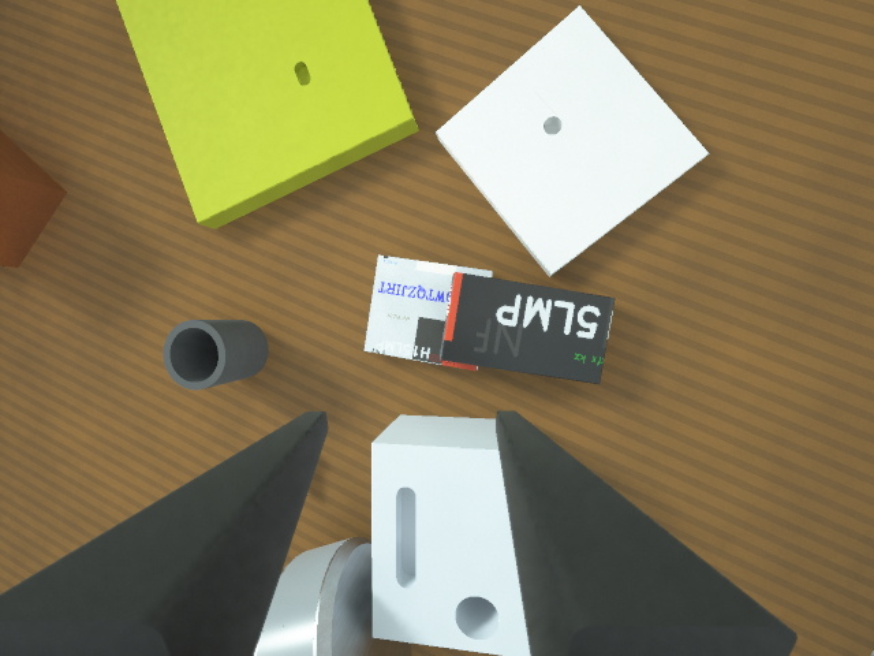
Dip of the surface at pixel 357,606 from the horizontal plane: 90 degrees
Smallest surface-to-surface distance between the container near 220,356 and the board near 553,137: 14.6 centimetres
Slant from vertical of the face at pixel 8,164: 0 degrees
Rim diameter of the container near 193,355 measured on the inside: 2.7 centimetres
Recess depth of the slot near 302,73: 0.4 centimetres
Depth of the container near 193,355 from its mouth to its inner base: 3.3 centimetres
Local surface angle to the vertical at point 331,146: 90 degrees
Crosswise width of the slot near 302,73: 0.7 centimetres
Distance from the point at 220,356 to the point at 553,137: 19.6 centimetres
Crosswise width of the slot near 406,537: 0.9 centimetres
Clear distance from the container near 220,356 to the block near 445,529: 8.5 centimetres
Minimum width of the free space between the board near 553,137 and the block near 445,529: 7.6 centimetres
